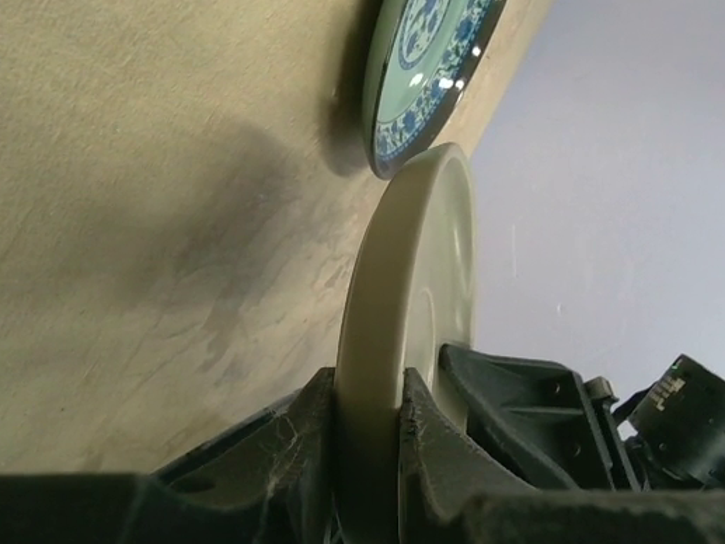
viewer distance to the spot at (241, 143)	17.0 cm
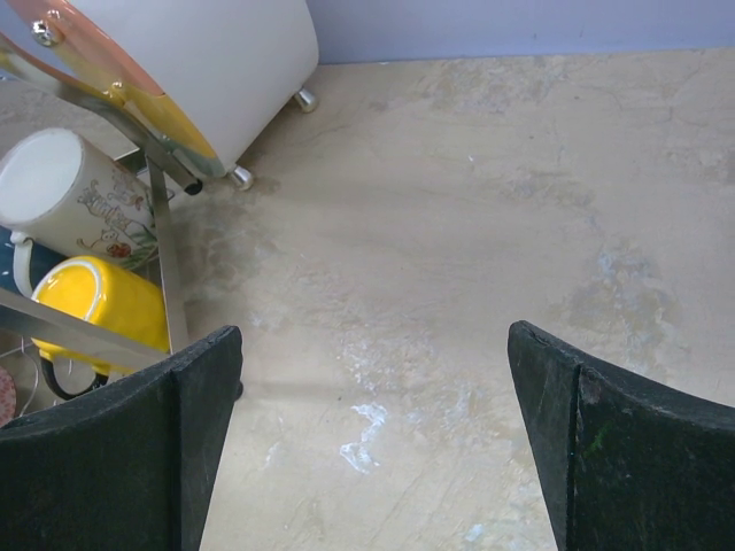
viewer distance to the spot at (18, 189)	38.1 cm
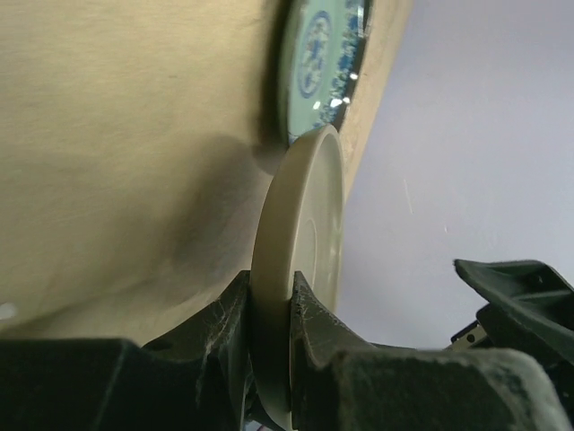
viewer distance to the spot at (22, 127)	8.4 cm
